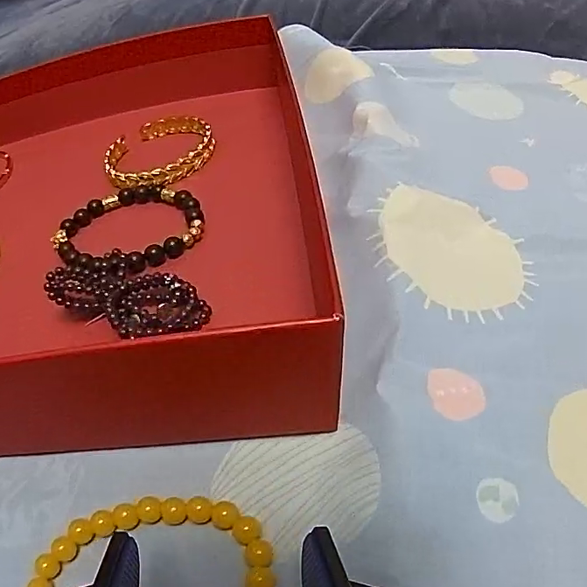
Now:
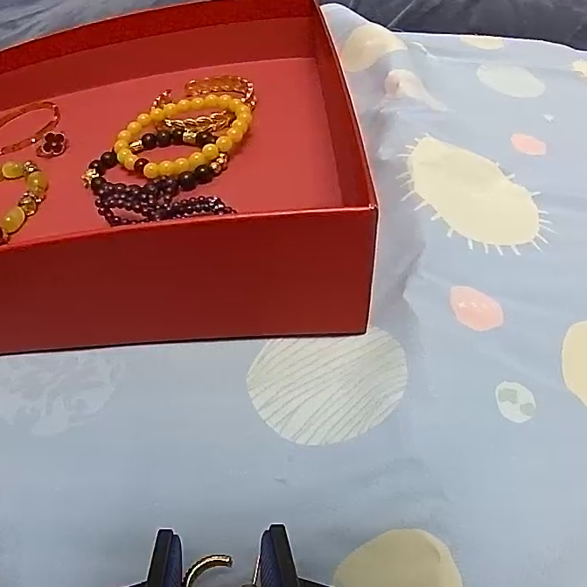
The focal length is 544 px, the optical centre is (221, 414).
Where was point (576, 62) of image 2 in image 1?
[554, 73]
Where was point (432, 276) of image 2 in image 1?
[408, 361]
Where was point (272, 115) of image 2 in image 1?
[232, 165]
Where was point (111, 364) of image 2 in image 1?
[71, 472]
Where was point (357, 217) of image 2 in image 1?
[322, 328]
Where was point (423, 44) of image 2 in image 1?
[392, 64]
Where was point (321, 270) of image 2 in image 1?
[284, 380]
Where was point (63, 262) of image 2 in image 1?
[6, 383]
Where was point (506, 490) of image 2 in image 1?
out of view
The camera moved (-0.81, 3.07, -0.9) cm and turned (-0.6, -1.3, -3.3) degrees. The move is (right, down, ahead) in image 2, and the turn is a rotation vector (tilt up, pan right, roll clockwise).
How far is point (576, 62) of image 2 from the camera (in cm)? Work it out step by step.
In image 1: (554, 73)
Lens distortion: too large to triangulate
Depth ≈ 26.9 cm
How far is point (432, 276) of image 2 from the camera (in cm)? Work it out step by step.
In image 1: (408, 361)
Lens distortion: too large to triangulate
Depth ≈ 16.6 cm
